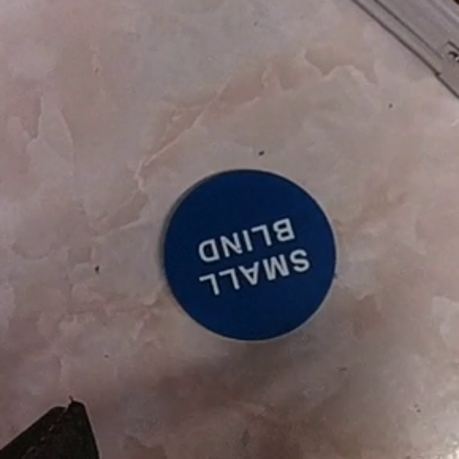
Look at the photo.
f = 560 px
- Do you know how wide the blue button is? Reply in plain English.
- Approximately 1.9 in.
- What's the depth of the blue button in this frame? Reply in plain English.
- 6.2 in or so.
